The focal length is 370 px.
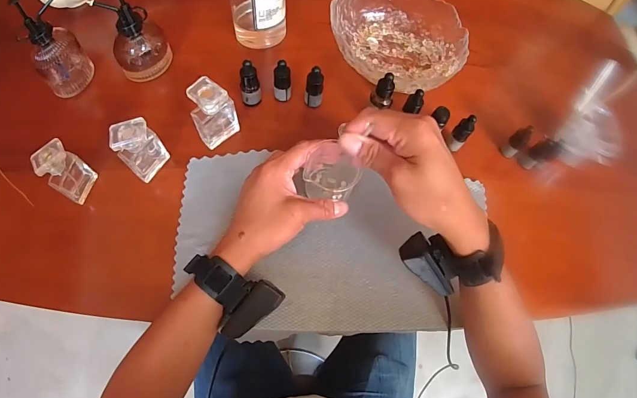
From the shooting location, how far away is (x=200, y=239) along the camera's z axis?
0.40 metres

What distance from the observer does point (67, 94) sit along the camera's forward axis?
0.45 metres

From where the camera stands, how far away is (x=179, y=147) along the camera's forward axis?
443mm

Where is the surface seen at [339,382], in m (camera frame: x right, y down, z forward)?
(0.044, 0.330, 0.610)

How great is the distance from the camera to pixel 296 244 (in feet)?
1.36

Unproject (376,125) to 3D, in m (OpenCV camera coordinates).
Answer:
(0.048, -0.059, 0.292)

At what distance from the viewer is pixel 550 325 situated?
115.8 centimetres

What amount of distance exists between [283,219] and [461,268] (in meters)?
0.17

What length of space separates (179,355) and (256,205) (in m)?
0.17

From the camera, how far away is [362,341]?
2.280 feet

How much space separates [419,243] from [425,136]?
0.10 meters

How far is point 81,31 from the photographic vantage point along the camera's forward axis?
57.2 cm

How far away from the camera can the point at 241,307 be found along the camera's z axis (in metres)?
0.35

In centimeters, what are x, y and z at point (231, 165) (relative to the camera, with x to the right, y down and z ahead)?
(-10.6, -4.1, 44.0)

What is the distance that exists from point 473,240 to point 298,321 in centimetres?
20.6

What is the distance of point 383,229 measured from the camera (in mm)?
430
